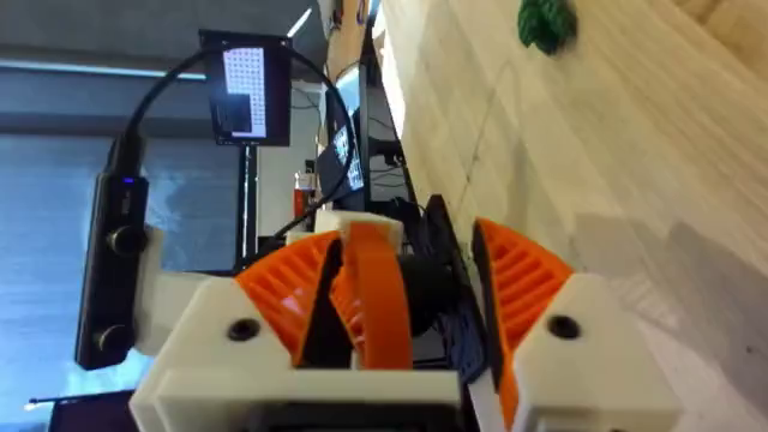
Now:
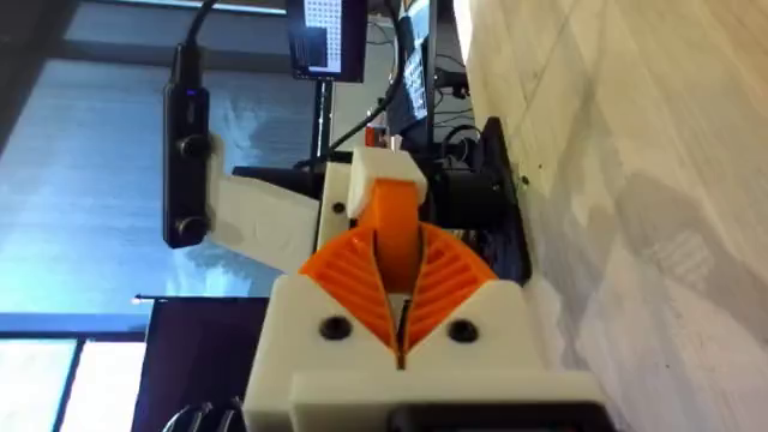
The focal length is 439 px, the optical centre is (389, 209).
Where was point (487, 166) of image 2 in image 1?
[435, 245]
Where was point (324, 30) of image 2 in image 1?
[247, 96]
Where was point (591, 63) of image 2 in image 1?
[534, 152]
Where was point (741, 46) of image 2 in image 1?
[686, 153]
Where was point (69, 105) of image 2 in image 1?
out of view
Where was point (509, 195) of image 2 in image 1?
[461, 275]
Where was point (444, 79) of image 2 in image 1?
[376, 148]
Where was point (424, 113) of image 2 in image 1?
[360, 184]
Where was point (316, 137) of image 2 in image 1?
[242, 201]
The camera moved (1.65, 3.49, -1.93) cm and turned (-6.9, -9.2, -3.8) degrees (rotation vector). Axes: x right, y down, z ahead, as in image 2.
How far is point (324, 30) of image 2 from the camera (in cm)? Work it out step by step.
Same point in image 1: (247, 96)
Lens distortion: small
Corrected for the turn = (247, 96) rotated by (6.9, 9.2, 3.8) degrees = (327, 36)
Parallax in y = 36 - 30 = 6 px, too small to triangulate
Depth by eye ~ 180.8 cm
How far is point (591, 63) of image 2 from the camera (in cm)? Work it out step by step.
Same point in image 1: (534, 152)
Lens distortion: small
Corrected for the turn = (534, 152) rotated by (6.9, 9.2, 3.8) degrees = (628, 104)
Parallax in y = 104 - 63 = 41 px
Pixels from centre = 104 - 209 = -105 px
Depth = (focal length * move down - pixels from centre * move ahead) / parallax = (439 * 3.49 - (-105) * (-1.93)) / 41 = (1532.11 - 202.65) / 41 = 1329.46 / 41 = 32.4 cm
